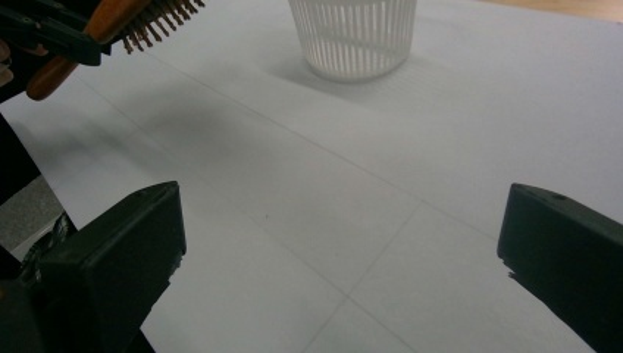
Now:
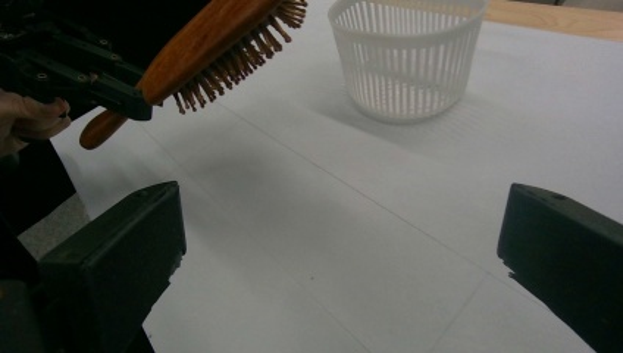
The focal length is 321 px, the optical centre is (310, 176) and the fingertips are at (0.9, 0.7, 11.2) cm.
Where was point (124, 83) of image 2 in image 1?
[70, 27]
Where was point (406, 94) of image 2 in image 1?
[355, 54]
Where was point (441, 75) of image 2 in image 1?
[386, 38]
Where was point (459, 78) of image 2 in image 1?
[403, 40]
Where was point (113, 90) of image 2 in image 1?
[60, 33]
